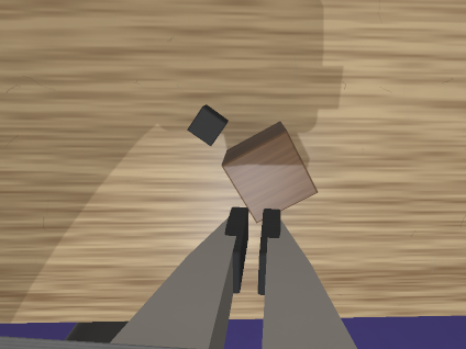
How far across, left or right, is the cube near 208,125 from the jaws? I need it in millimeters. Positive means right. -37
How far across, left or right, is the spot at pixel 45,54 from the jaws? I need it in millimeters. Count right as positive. -147
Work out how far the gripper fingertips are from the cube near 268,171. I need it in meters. 0.064
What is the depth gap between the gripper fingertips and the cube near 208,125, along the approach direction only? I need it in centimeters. 8.8
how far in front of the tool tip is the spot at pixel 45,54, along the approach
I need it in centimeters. 10.2
